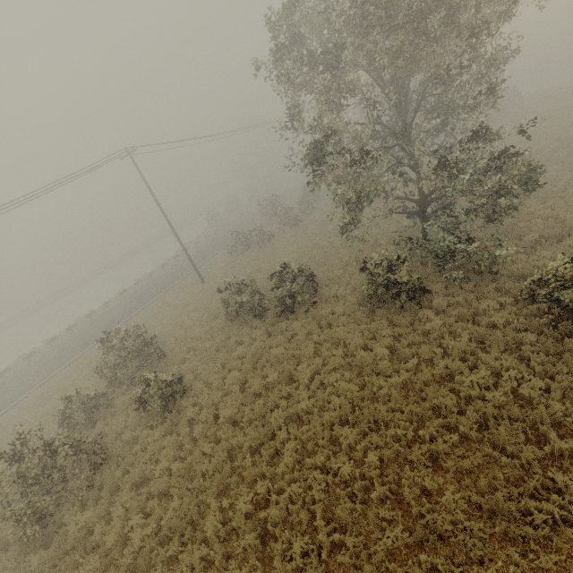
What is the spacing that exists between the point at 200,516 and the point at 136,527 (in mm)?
2120

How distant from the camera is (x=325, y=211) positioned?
31047 mm

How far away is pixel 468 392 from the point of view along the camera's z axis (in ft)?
28.4

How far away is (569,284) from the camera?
8.77 metres

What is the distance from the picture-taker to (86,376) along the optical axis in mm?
19234

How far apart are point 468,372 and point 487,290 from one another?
4.48 meters

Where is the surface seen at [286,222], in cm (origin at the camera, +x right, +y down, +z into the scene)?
(5, -677, 3028)

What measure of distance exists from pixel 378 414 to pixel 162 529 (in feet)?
24.8

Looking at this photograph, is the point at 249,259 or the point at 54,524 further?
the point at 249,259

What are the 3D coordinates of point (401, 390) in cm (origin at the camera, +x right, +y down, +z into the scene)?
(376, 341, 937)

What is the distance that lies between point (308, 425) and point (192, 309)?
15.4 metres

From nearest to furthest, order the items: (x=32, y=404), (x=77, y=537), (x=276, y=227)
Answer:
(x=77, y=537), (x=32, y=404), (x=276, y=227)

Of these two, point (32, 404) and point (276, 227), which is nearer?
point (32, 404)

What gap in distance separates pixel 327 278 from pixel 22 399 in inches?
916

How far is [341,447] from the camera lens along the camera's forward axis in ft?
29.5

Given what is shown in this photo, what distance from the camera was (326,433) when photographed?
9250mm

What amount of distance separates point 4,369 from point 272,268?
1093 inches

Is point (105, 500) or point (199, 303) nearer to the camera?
point (105, 500)

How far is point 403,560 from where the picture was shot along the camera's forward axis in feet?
20.7

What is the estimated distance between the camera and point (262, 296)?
18.3m

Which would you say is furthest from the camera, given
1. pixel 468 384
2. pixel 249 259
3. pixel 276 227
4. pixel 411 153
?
pixel 276 227
